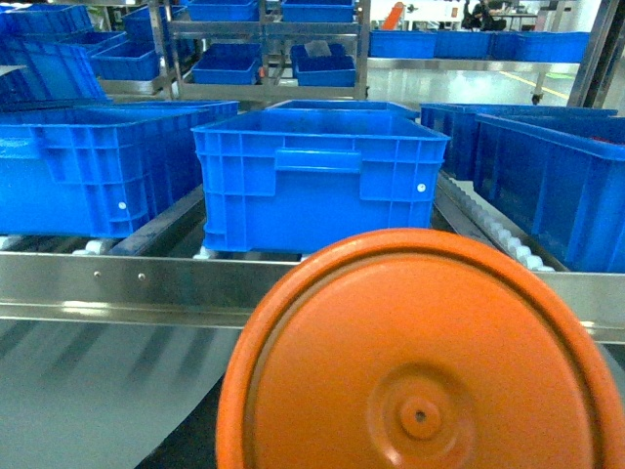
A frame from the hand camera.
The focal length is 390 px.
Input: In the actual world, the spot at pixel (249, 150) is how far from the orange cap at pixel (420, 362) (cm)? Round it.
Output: 41cm
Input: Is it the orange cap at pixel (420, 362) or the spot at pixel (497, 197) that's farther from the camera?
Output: the spot at pixel (497, 197)
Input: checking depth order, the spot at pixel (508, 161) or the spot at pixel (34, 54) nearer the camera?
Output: the spot at pixel (508, 161)
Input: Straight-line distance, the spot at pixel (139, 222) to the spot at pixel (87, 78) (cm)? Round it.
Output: 93cm
